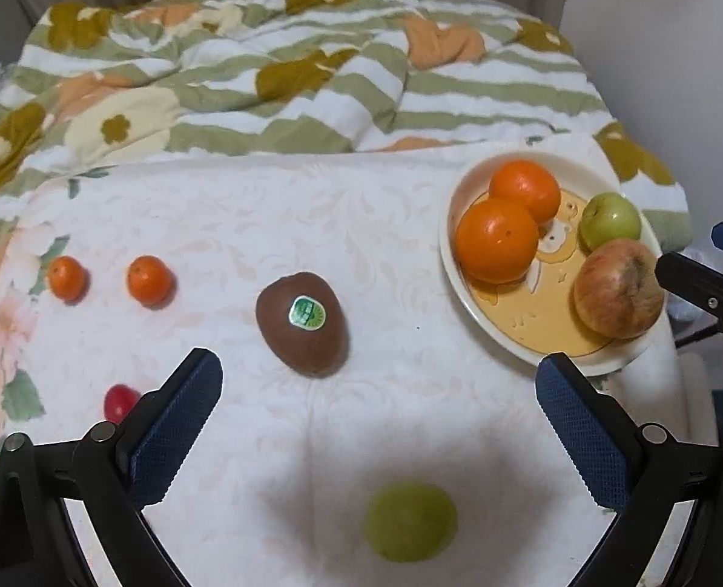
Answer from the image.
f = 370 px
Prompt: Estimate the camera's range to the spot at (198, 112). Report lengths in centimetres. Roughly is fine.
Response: around 60 centimetres

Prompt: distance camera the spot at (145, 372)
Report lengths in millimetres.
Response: around 237 millimetres

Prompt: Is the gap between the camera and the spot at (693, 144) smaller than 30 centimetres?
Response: no

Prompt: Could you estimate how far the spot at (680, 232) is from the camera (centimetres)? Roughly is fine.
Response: around 42 centimetres

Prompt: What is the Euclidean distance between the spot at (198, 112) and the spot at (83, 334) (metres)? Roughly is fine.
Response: around 0.53 metres

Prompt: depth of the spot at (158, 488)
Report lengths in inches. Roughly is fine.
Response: around 3 inches

